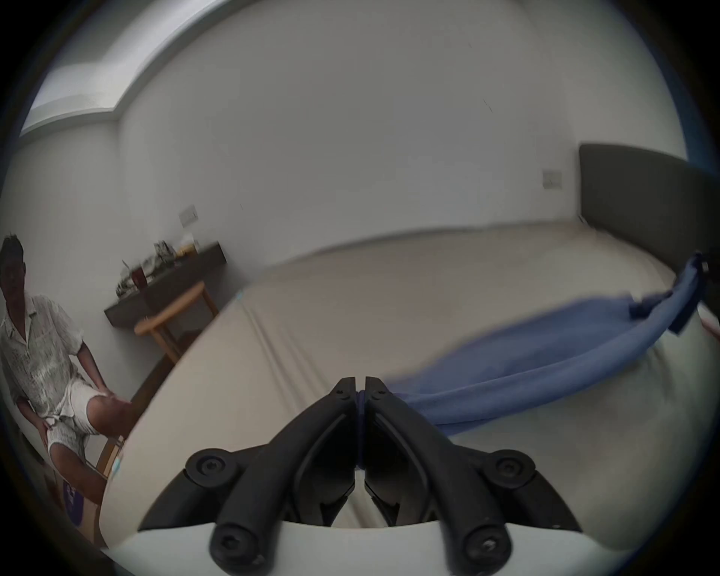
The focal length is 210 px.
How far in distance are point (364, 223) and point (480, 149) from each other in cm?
72.1

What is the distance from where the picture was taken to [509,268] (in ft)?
1.82

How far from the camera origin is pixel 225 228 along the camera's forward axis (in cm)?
112.2

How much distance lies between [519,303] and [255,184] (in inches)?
49.69

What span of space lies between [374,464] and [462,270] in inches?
24.84

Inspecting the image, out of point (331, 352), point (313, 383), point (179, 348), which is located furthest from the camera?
point (179, 348)

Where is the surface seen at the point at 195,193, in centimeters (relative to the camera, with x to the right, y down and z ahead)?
(-105.1, -61.3, 100.6)

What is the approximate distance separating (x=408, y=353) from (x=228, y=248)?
1.29m

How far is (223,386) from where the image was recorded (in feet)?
1.29

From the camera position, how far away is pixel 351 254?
963 mm

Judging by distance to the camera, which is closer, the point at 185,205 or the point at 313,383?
the point at 313,383

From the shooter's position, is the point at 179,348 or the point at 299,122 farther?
the point at 299,122

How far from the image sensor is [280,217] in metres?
1.07

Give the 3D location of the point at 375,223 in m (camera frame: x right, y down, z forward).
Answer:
(0.077, -0.333, 1.052)

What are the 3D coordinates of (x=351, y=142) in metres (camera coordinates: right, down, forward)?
(-0.042, -0.693, 0.856)

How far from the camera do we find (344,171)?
3.051ft

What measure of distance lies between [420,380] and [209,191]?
1438mm

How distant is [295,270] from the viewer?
956 millimetres

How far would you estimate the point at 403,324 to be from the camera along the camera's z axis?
0.46 metres

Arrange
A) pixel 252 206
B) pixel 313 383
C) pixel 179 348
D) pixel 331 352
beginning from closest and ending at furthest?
pixel 313 383 < pixel 331 352 < pixel 179 348 < pixel 252 206

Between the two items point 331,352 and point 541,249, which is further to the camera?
point 541,249

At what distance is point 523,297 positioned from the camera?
42.5 centimetres

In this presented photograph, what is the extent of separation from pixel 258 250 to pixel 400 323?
1046 mm
